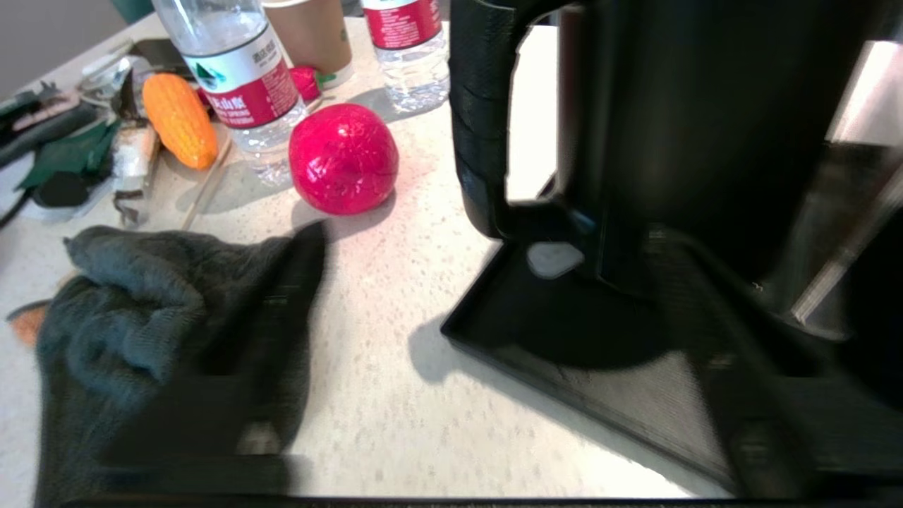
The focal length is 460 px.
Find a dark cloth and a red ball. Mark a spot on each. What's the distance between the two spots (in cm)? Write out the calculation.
Dark cloth: at (142, 318), depth: about 29.6 cm
Red ball: at (343, 156), depth: about 31.7 cm
Offset across the image: about 16.6 cm
Depth offset = 31.7 - 29.6 = 2.1 cm
Distance = sqrt(offset across the image^2 + depth offset^2) = sqrt(16.6^2 + 2.1^2) = 16.7 cm
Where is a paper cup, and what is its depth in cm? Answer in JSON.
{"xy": [310, 36], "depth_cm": 46.9}
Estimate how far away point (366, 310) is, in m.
0.322
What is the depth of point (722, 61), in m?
0.174
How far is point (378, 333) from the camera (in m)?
0.309
